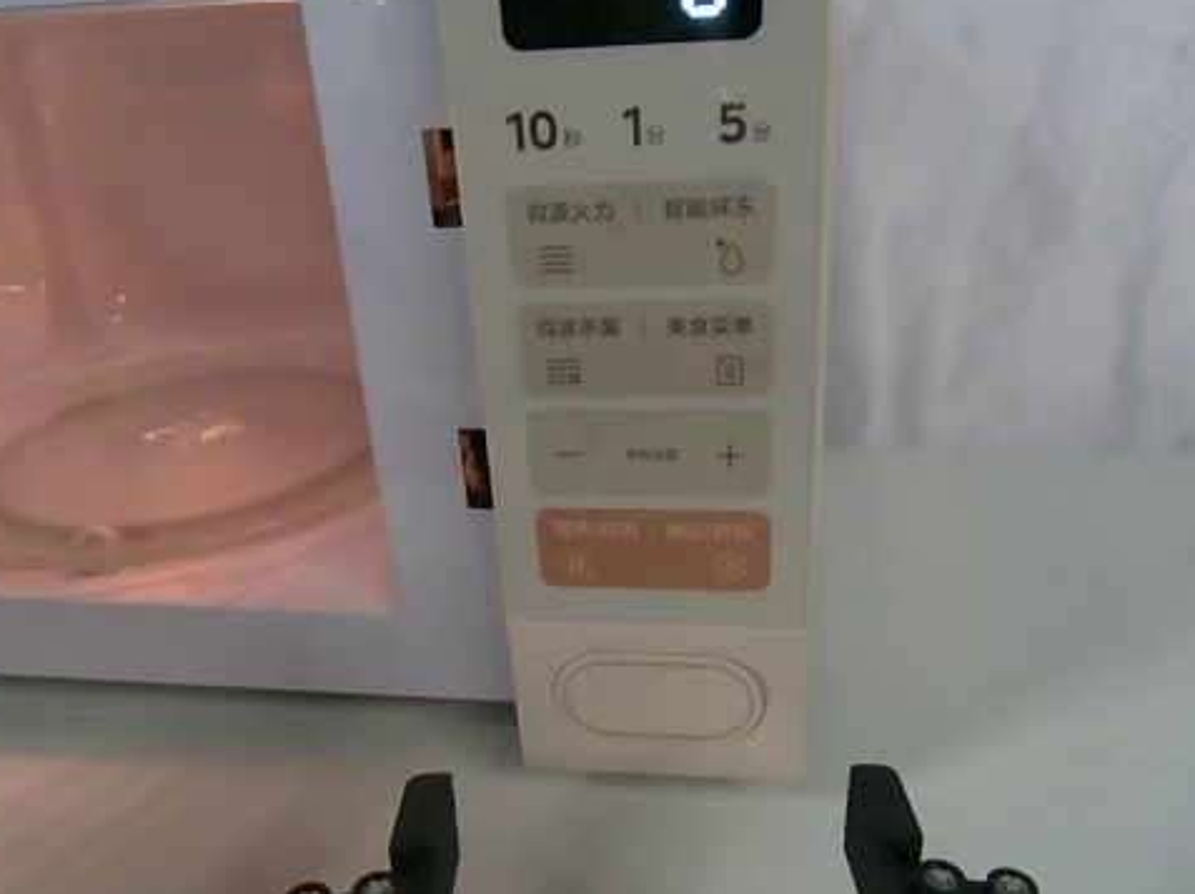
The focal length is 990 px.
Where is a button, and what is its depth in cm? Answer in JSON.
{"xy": [657, 697], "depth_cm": 26.7}
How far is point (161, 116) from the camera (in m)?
0.540
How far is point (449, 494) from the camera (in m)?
0.251
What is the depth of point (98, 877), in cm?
27.2
